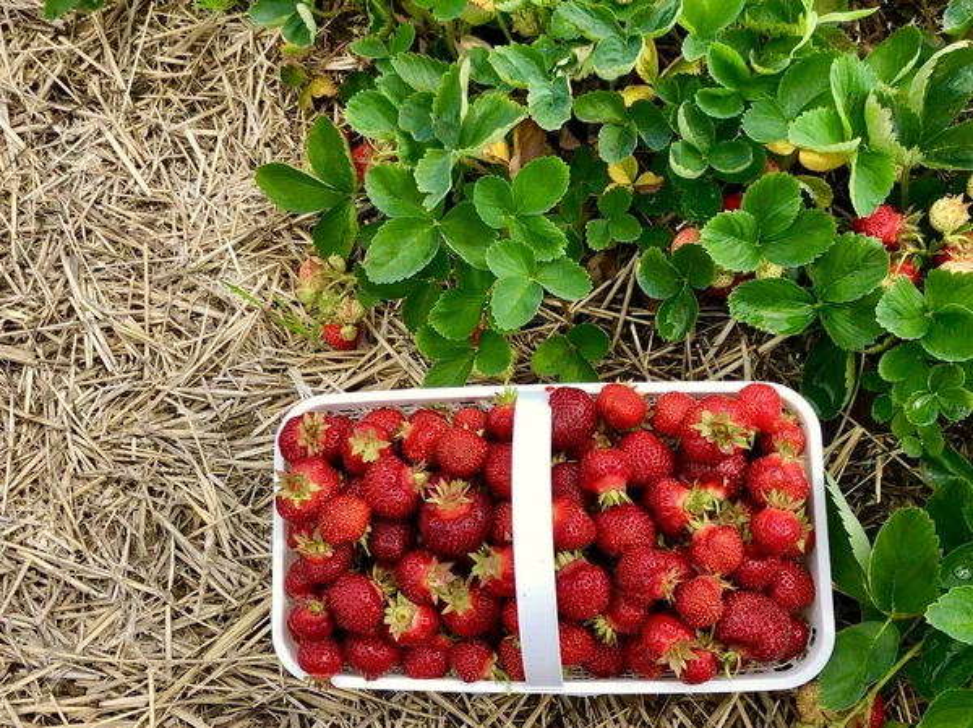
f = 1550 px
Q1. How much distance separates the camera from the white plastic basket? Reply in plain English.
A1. The distance from the camera to the white plastic basket is 799 mm.

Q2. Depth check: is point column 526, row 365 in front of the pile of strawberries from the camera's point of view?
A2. no

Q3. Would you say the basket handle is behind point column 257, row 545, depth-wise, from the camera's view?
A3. no

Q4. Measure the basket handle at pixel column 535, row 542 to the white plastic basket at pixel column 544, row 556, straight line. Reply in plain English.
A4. Straight-line distance, the basket handle at pixel column 535, row 542 to the white plastic basket at pixel column 544, row 556: 9 mm.

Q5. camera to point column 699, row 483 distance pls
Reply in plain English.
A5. From the viewpoint of this photo, point column 699, row 483 is 870 mm away.

